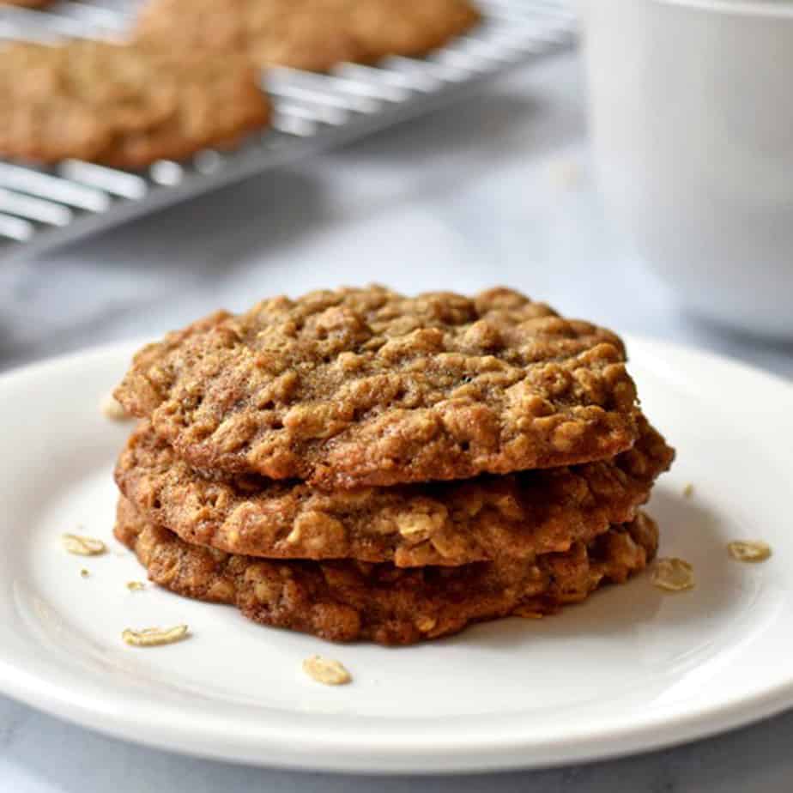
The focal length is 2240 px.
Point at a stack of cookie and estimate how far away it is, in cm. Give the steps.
Location: (386, 463)
Edges: (120, 463), (669, 463)
Size in pixels = 669 − 120 = 549 px
True size ≈ 8.4 cm
Depth = focal length × true size ÷ size in pixels = 2240 × 8.4 ÷ 549 = 34.3 cm
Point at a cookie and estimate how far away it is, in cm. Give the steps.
Location: (390, 511)
Edges: (137, 507), (648, 494)
Size in pixels = √((648 − 137)² + (507 − 494)²) = 511 px
True size ≈ 7.7 cm
Depth = focal length × true size ÷ size in pixels = 2240 × 7.7 ÷ 511 = 33.8 cm
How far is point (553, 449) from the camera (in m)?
0.333
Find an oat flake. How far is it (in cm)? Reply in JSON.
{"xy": [326, 671], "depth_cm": 33.3}
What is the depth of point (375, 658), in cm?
33.7
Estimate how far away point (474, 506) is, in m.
0.337
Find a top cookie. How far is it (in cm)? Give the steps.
Location: (386, 390)
Edges: (116, 394), (631, 385)
Size in pixels = √((631 − 116)² + (394 − 385)²) = 515 px
True size ≈ 8.0 cm
Depth = focal length × true size ÷ size in pixels = 2240 × 8.0 ÷ 515 = 34.8 cm
